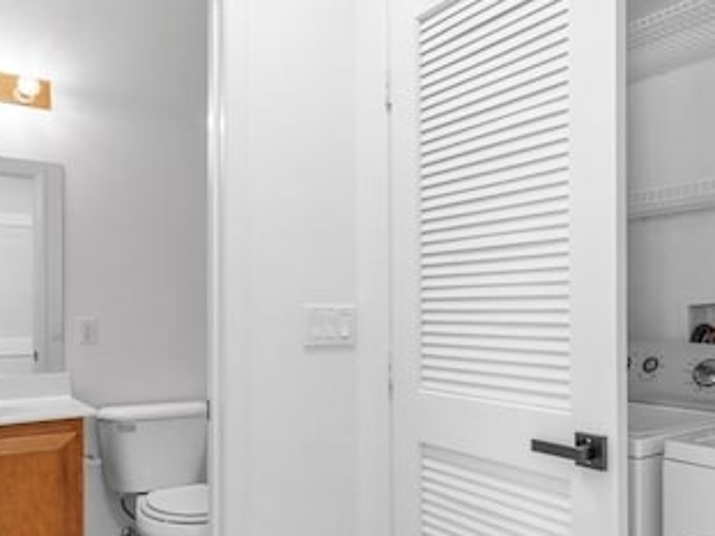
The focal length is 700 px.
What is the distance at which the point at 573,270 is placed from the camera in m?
1.38

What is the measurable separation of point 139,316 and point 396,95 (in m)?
2.04

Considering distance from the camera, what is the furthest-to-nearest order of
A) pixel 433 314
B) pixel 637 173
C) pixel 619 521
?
pixel 637 173 > pixel 433 314 > pixel 619 521

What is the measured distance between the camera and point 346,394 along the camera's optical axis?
6.68 ft

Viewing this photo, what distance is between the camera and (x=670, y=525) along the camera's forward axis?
1.25m

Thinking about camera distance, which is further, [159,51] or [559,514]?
[159,51]

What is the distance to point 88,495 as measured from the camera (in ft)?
10.7

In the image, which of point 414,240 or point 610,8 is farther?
point 414,240

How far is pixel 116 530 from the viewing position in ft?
10.8

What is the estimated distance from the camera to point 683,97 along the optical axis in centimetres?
200

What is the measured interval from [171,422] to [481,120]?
2172 mm

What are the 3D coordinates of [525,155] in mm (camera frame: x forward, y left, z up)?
(1527, -367, 241)

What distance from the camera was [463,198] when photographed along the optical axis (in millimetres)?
1698

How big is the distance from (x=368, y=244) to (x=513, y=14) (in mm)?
738

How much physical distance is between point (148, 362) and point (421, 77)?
2.20 m

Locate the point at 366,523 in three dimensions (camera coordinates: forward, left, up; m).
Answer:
(2.00, -0.03, -0.74)

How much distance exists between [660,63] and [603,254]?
1.02m

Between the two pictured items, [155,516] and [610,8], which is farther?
[155,516]

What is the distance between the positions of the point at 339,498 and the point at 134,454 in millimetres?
1454

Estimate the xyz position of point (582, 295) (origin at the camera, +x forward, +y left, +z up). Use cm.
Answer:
(135, -44, -6)

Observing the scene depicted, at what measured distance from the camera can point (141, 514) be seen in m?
2.79

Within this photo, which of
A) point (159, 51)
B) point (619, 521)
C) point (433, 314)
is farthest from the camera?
point (159, 51)

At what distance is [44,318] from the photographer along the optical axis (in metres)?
3.22
